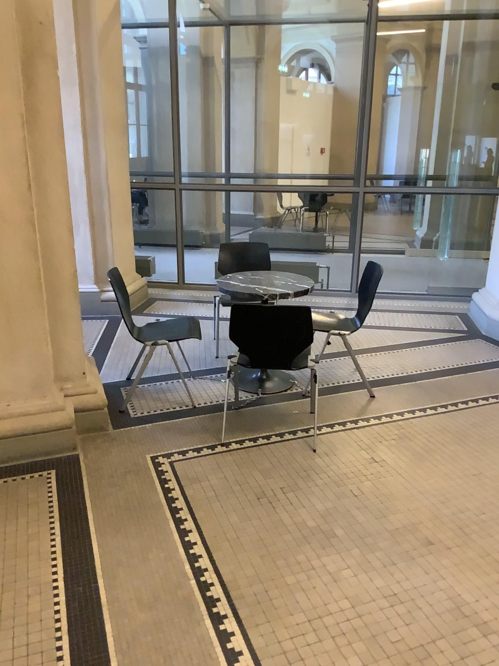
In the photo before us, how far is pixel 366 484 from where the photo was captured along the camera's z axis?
2658mm

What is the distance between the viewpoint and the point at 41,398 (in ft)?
9.48

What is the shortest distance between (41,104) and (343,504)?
2330 mm

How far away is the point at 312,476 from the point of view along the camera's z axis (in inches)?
107

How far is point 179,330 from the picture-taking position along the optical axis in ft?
12.7

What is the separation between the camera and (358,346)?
14.9ft

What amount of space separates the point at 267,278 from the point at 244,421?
39.0 inches

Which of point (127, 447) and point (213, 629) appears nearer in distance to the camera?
point (213, 629)

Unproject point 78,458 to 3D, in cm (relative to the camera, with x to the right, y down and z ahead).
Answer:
(-88, 68, 284)

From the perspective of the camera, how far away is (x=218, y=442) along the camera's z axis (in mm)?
3008

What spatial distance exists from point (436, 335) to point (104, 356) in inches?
110

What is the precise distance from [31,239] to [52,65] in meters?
0.83

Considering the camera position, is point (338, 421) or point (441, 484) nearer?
point (441, 484)

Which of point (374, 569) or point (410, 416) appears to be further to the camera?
point (410, 416)

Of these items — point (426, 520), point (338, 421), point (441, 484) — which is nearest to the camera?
point (426, 520)

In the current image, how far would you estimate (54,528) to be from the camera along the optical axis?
2.33 meters

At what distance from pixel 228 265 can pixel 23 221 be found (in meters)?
1.93

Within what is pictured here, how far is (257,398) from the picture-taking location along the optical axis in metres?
3.42

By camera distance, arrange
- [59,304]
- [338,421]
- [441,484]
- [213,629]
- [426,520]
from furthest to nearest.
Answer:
[338,421]
[59,304]
[441,484]
[426,520]
[213,629]

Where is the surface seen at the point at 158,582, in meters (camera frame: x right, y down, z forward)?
(-0.33, 0.95, 2.04)

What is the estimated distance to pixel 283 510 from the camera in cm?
246

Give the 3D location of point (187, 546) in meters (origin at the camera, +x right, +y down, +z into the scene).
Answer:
(-0.25, 0.89, 2.23)

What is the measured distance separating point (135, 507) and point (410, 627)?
123cm
